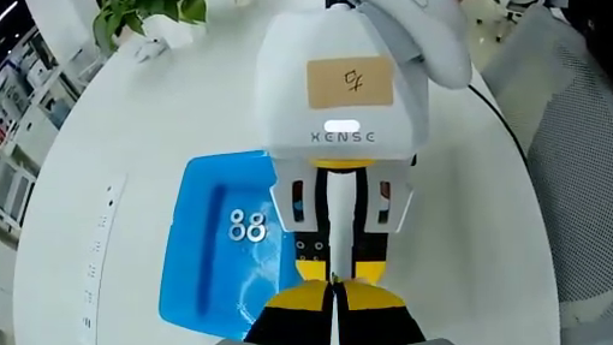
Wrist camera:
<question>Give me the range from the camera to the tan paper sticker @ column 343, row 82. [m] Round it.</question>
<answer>0.07</answer>
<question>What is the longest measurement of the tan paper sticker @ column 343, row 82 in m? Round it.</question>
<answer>0.03</answer>
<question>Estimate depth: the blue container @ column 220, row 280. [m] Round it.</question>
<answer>0.22</answer>
